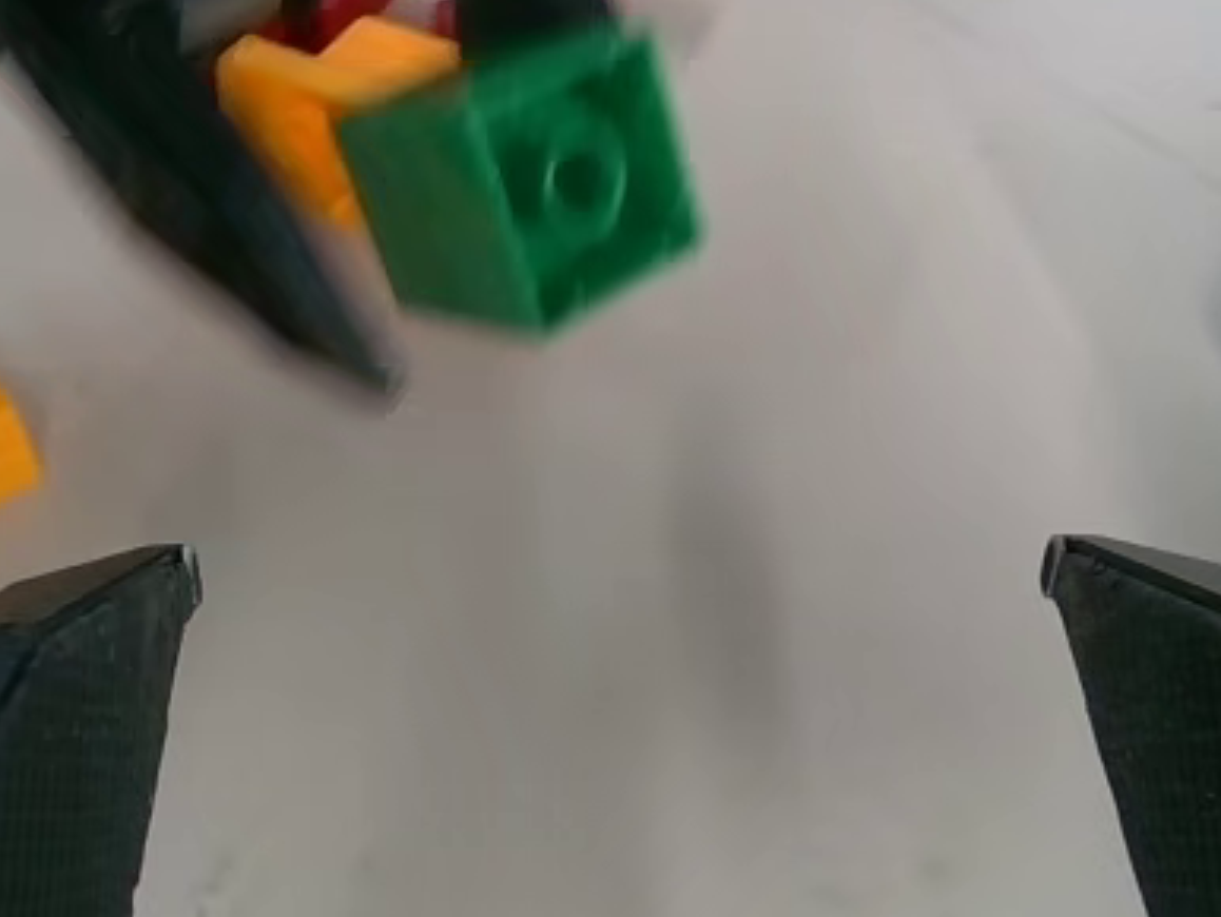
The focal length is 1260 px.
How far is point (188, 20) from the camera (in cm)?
18.7
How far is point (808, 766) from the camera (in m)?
0.190
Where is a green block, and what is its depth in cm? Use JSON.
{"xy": [520, 184], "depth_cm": 15.9}
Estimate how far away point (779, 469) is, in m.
0.229
